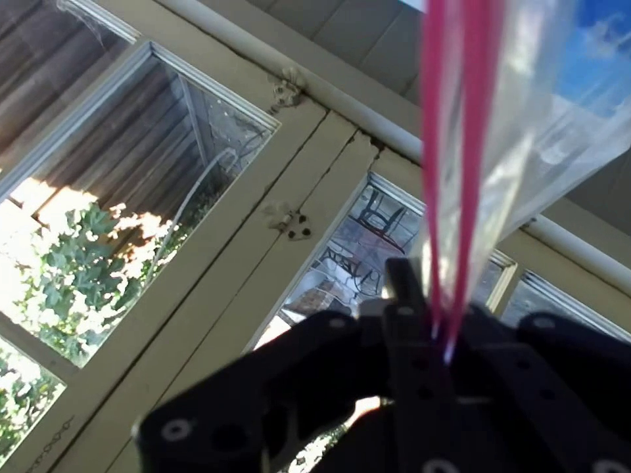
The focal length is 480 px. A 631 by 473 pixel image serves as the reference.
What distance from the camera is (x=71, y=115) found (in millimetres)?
667

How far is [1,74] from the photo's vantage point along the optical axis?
717 millimetres

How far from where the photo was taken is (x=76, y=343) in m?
0.58

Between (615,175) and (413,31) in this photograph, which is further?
(413,31)

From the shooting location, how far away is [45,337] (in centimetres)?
58.7

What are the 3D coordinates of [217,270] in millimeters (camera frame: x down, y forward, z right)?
(44, 609, -124)

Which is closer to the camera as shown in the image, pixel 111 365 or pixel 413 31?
pixel 111 365

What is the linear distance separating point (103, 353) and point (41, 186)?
0.846ft

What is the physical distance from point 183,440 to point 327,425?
0.147 feet

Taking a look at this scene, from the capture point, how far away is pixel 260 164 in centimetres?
66.4

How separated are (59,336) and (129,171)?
0.815 ft

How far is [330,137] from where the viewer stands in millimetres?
691

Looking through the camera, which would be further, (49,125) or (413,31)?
(413,31)

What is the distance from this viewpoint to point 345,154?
0.69 m

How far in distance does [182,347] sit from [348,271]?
24.3cm

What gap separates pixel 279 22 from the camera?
2.251ft

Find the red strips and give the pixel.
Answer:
[474, 118]

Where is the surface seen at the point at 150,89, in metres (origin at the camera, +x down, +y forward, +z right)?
(-0.225, 0.737, -0.251)
